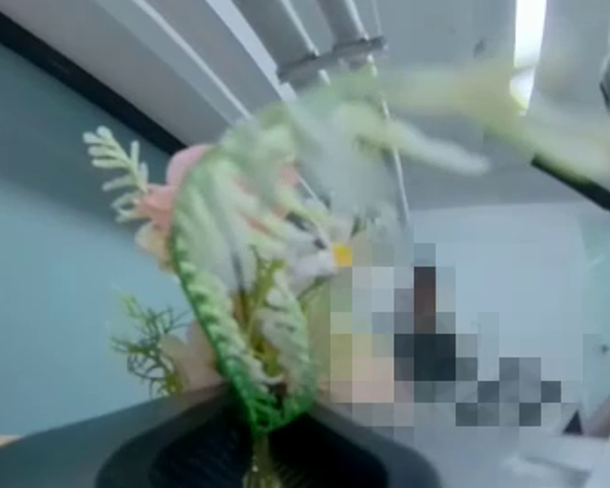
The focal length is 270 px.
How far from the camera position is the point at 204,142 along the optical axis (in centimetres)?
113.5

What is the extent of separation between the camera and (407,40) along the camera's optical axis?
1.807 m

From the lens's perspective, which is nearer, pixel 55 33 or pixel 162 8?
pixel 55 33

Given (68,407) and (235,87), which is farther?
(235,87)

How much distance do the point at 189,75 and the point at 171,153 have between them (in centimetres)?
41.7

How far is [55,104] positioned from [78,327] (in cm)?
80.3

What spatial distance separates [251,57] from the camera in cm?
96.7

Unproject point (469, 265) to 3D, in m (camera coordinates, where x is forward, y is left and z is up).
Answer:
(2.670, -1.679, -0.212)

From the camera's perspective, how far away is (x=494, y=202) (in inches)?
115.53

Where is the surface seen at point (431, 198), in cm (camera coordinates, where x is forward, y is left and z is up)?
(315.9, -148.7, 52.9)

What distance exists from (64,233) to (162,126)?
1.999 feet

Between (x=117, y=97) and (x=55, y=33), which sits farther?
(x=117, y=97)

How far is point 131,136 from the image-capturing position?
3.145 feet

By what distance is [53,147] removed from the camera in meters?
0.659

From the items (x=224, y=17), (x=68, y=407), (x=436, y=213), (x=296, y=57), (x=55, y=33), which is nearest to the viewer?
(x=55, y=33)

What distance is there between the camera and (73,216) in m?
0.731

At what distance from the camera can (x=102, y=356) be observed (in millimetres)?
789

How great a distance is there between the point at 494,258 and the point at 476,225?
43.9cm

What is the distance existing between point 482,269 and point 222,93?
9.167ft

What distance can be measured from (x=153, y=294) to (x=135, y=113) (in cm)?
77.0

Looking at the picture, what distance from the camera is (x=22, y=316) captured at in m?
0.548

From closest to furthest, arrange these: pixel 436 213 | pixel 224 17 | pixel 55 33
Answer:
1. pixel 55 33
2. pixel 224 17
3. pixel 436 213

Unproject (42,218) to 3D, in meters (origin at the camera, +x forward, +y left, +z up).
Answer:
(0.630, 0.824, 0.089)
